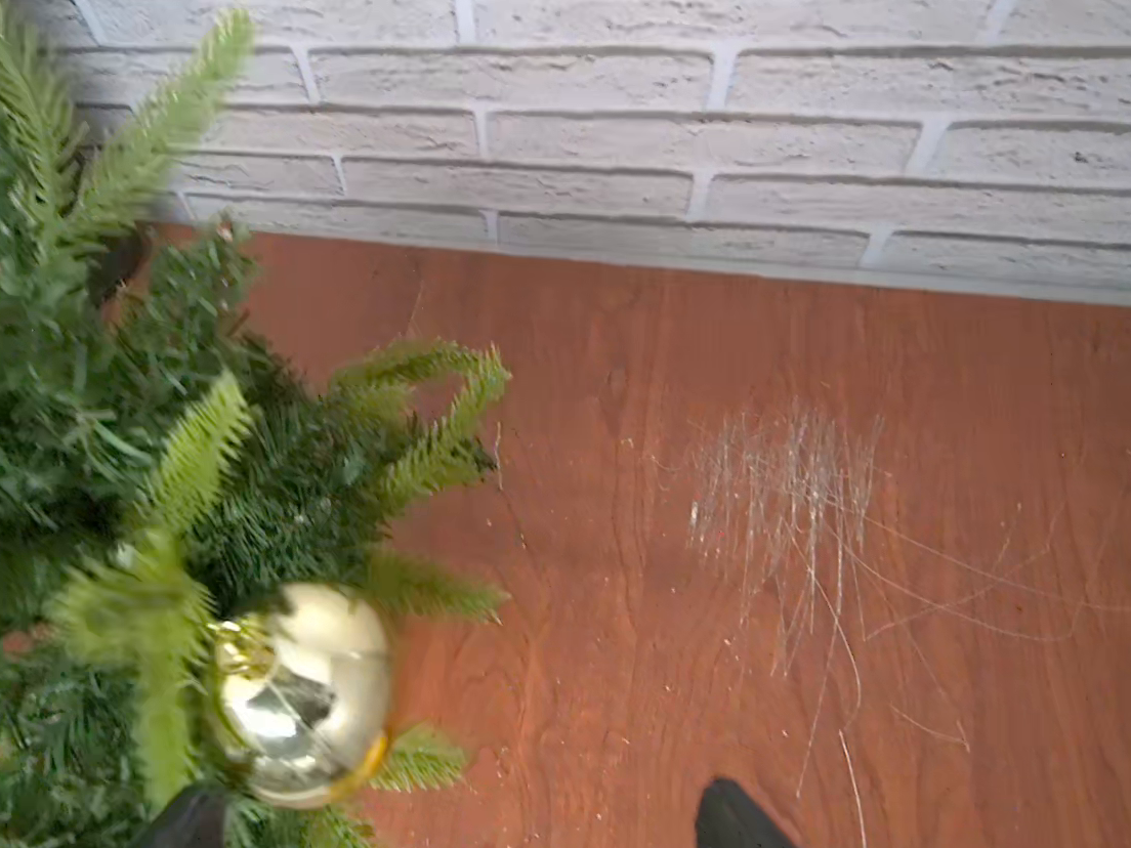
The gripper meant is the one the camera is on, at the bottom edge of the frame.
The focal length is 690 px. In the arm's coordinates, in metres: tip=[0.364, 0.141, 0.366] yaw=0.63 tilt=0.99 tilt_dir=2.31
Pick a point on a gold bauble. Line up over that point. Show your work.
Gold bauble: at (306, 658)
Going straight down, the gripper lands at: (559, 846)
Offset right in the picture ≈ -0.051 m
Offset up in the picture ≈ 0.036 m
Picture right, in the arm's axes = (cos(yaw), sin(yaw)) = (cos(0.63), sin(0.63)) = (0.808, 0.589)
Picture up, in the arm's axes = (-sin(yaw), cos(yaw)) = (-0.589, 0.808)
Move = offset right × picture right + offset up × picture up = -0.051 × (0.808, 0.589) + 0.036 × (-0.589, 0.808) = (-0.062, -0.001) m
New position = tip + move = (0.364, 0.141) + (-0.062, -0.001) = (0.302, 0.140) m
Distance to move = √((-0.062)² + (-0.001)²) = 0.062 m
Lined up to begin with (within 0.02 m)? 0.062 ≥ 0.02, so no
